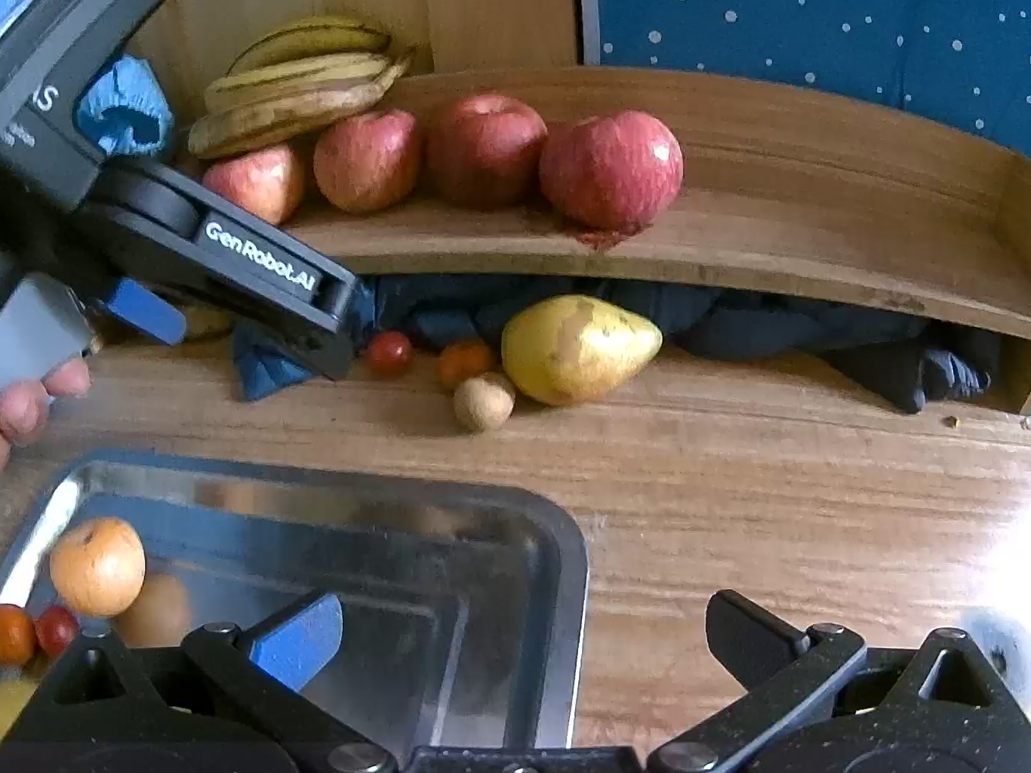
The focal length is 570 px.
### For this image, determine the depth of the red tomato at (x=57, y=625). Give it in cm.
18.5cm from the camera.

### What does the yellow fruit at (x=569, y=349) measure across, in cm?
I'd estimate 6.3cm.

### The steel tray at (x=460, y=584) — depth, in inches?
It's 8.5in away.

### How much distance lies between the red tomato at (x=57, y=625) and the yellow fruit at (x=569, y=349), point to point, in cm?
It's about 27.1cm.

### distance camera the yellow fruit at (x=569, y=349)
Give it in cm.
Its depth is about 24.2cm.

